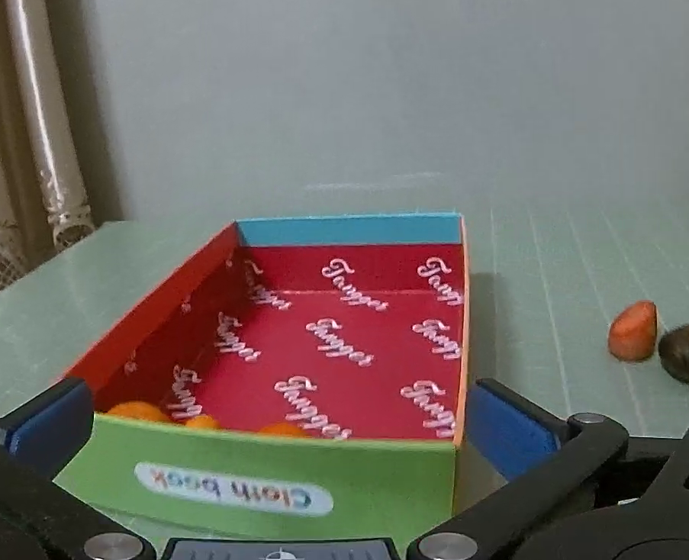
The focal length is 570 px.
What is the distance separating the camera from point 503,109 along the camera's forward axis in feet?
1.91

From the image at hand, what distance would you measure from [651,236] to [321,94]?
38.6 centimetres

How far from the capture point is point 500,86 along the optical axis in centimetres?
57.5

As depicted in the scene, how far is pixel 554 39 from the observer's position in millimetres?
539

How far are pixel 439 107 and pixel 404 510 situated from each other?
49.8cm

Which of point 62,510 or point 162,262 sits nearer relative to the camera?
point 62,510

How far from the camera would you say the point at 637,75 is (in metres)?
0.53

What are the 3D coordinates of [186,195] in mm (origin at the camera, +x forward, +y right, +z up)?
(722, -206, 110)

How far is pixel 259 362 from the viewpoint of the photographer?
343 millimetres

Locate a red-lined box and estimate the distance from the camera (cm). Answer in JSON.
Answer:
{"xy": [326, 352], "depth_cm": 34.8}

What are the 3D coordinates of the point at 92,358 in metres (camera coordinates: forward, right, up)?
(0.249, -0.117, -0.039)

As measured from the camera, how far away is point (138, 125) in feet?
2.30

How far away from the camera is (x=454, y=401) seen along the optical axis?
0.29 m

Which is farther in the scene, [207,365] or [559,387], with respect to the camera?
[207,365]

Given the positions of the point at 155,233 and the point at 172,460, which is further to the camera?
the point at 155,233

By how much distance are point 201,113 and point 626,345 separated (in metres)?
0.56

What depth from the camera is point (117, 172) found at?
0.74 metres

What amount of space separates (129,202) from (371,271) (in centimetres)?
47.4
